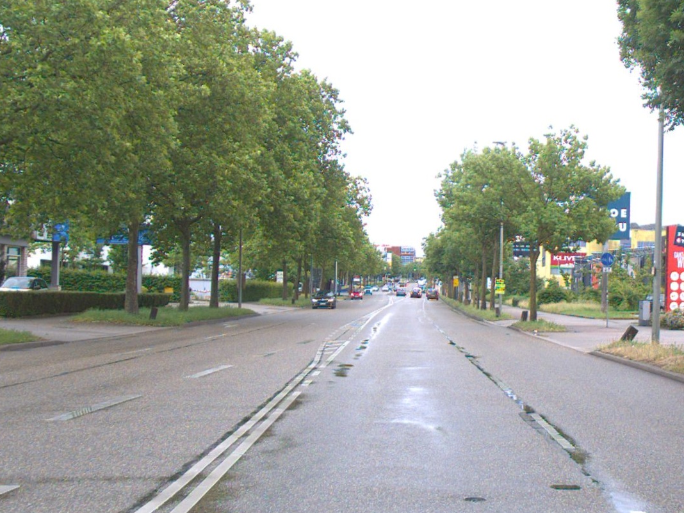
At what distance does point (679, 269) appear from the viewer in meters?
46.0

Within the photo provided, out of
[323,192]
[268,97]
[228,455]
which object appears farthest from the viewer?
[323,192]

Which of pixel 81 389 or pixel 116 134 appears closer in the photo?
pixel 81 389

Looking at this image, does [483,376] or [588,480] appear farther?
[483,376]

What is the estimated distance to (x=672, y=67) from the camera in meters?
18.4

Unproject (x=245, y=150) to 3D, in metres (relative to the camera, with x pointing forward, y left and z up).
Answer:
(43.10, 3.91, 4.15)

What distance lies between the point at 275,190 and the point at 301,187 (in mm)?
1265

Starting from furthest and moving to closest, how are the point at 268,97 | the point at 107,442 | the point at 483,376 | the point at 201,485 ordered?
the point at 268,97 > the point at 483,376 > the point at 107,442 > the point at 201,485

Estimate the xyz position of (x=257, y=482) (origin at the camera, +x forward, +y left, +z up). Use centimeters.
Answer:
(837, 68, -173)

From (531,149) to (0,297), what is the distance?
2318 cm

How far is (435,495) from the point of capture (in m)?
7.81

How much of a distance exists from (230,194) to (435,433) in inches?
1233

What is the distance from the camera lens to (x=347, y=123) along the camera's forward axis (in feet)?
193

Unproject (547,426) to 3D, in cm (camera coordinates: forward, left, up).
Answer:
(1164, -235, -185)

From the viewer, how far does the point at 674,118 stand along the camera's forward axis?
816 inches

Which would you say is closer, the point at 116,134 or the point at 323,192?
the point at 116,134

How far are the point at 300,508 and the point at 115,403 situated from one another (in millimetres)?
7628

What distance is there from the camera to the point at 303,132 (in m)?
53.6

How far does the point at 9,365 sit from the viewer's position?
21762 millimetres

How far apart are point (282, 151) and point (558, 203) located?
15271 millimetres

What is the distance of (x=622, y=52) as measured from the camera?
2164 cm

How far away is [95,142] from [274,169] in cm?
2100

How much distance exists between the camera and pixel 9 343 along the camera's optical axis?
1092 inches
